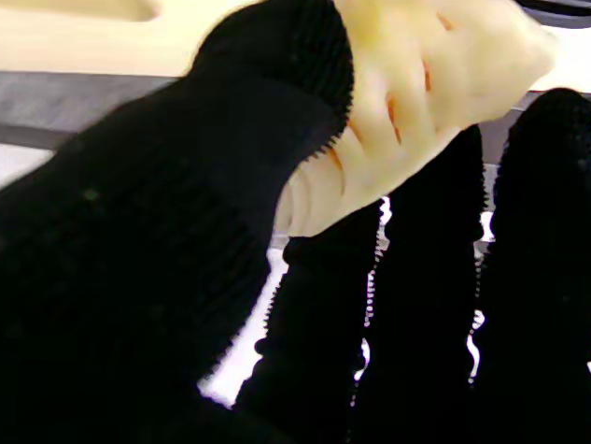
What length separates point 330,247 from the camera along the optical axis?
123mm

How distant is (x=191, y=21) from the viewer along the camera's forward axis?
0.36 m

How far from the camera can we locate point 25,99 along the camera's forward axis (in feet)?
1.84

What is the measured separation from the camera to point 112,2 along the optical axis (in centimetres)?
27.0

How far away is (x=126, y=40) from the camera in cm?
41.7

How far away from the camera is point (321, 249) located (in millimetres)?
124

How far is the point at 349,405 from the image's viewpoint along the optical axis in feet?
0.38

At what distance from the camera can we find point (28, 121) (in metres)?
0.56
